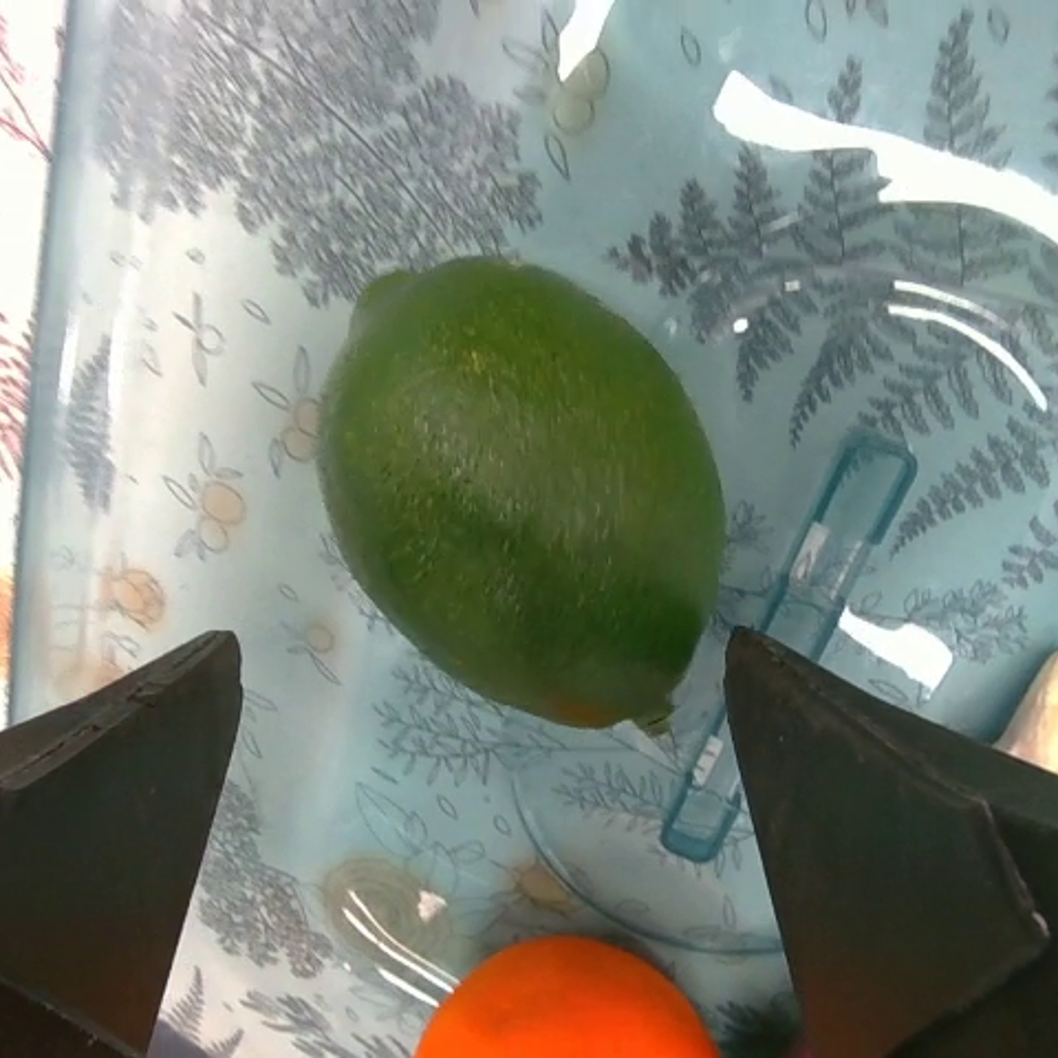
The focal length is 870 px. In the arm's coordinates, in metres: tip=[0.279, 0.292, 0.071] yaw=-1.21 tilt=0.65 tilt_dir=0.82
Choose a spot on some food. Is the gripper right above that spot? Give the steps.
Food: pixel (1050, 732)
Going straight down, the gripper lands at: (482, 650)
Error right in the picture ~ 0.099 m
Error up in the picture ~ -0.020 m
Picture right, in the arm's axes = (cos(yaw), sin(yaw)) = (cos(-1.21), sin(-1.21)) = (0.353, -0.936)
Picture up, in the arm's axes = (-sin(yaw), cos(yaw)) = (0.936, 0.353)
Move = error right * picture right + error up * picture up = 0.099 * (0.353, -0.936) + (-0.020) * (0.936, 0.353) = (0.016, -0.100) m
New position = tip + move = (0.279, 0.292) + (0.016, -0.100) = (0.295, 0.192) m
Distance to move = sqrt(0.016**2 + (-0.100)**2) = 0.101 m
Lined up (within 0.02 m)? 0.101 >= 0.02, so no
